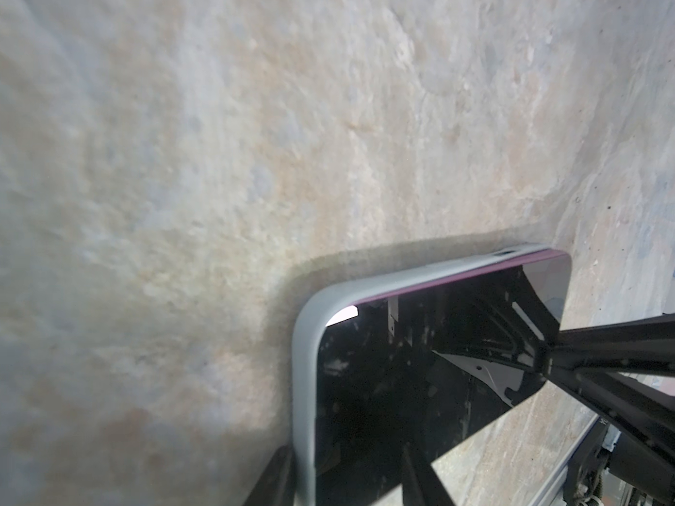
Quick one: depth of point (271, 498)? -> approx. 2.7 inches
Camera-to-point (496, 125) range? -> approx. 5.0 inches
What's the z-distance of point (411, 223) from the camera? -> approx. 4.3 inches
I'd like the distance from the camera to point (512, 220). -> approx. 5.9 inches
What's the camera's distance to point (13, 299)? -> approx. 2.2 inches
